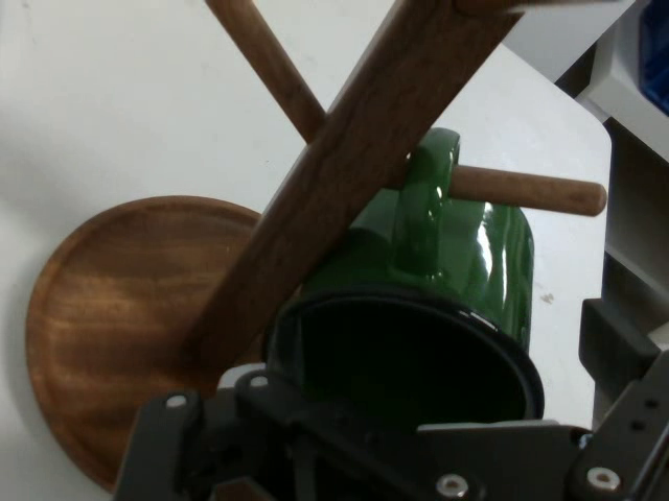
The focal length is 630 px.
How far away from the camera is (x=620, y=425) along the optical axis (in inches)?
4.26

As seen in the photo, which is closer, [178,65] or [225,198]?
[225,198]

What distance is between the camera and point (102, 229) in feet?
0.89

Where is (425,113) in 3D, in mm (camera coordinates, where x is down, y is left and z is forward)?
(-34, -22, 157)

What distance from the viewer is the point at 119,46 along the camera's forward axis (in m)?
0.35

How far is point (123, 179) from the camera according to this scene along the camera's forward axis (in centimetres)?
30.3

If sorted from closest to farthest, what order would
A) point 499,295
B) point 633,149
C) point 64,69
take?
point 499,295 < point 64,69 < point 633,149

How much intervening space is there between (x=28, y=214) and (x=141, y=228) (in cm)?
4.5

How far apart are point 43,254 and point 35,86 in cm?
9.4

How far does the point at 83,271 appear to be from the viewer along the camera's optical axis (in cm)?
25.7

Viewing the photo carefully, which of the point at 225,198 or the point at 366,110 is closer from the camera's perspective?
the point at 366,110

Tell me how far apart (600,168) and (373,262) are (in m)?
0.45

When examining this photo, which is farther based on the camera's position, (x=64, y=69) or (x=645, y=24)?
(x=645, y=24)

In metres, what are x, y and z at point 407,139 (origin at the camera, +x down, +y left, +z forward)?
(-0.029, -0.019, 0.163)

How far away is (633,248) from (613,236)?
0.169ft

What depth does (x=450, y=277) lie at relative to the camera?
17.6 centimetres

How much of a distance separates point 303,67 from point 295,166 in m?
0.26

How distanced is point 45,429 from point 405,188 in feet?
0.51

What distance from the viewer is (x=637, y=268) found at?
115.8cm

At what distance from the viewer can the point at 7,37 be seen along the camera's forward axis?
31.3 cm

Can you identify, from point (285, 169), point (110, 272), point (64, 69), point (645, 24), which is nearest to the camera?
point (110, 272)

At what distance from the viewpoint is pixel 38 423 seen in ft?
0.75

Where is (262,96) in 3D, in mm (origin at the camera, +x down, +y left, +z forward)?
(-94, 44, 387)
